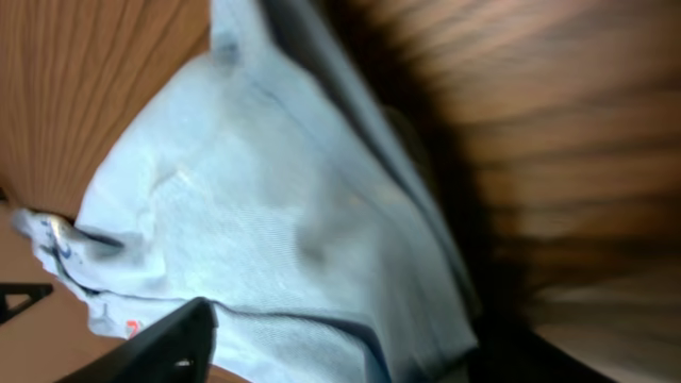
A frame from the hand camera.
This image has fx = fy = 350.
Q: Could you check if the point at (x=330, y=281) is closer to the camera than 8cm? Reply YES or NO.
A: NO.
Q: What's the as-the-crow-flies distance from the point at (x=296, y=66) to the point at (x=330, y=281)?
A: 6.8cm.
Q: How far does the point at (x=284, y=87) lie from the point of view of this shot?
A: 8.7cm.
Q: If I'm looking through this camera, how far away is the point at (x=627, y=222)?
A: 6.4cm.
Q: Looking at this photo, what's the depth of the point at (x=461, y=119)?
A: 7.4cm.
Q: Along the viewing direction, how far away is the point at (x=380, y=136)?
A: 7.9cm.
